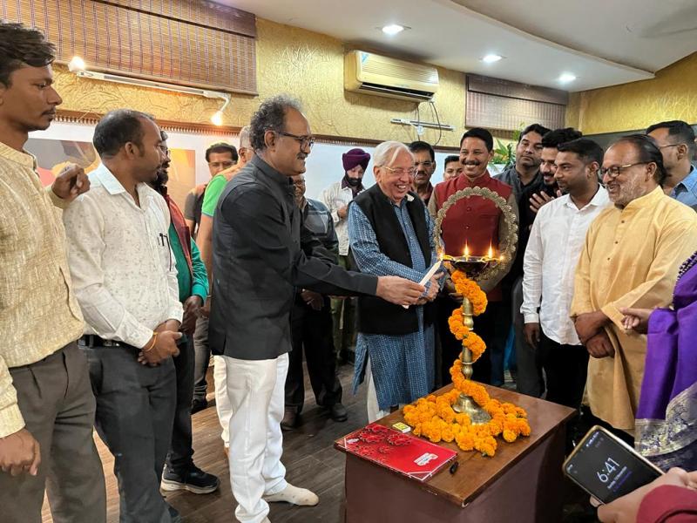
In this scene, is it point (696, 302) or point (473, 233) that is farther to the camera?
point (473, 233)

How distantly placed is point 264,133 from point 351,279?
64 cm

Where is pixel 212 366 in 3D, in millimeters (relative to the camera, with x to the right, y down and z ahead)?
(-1111, 855, 3893)

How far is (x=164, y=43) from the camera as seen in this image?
346cm

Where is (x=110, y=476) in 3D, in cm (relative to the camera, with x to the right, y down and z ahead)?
(-116, 105, 233)

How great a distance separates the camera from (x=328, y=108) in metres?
4.61

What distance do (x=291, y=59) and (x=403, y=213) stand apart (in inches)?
100

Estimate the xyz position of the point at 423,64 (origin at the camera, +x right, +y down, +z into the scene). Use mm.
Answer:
(847, -2218, 5371)

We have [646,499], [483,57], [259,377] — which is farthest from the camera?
[483,57]

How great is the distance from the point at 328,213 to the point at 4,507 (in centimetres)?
224

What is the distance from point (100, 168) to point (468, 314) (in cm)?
134

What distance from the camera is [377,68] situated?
4.71 meters

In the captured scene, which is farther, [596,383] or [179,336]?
[596,383]

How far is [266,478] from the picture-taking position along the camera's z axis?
6.90 feet

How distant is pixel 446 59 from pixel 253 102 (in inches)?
97.0

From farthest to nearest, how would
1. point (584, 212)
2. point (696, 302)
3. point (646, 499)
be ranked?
1. point (584, 212)
2. point (696, 302)
3. point (646, 499)

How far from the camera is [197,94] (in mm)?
3697

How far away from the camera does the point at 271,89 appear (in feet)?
13.6

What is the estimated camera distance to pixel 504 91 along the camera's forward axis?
6.29m

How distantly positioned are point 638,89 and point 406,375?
642 cm

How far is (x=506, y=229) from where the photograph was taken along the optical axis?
86.0 inches

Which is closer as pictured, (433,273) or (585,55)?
(433,273)

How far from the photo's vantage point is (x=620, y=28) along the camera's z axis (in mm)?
4762
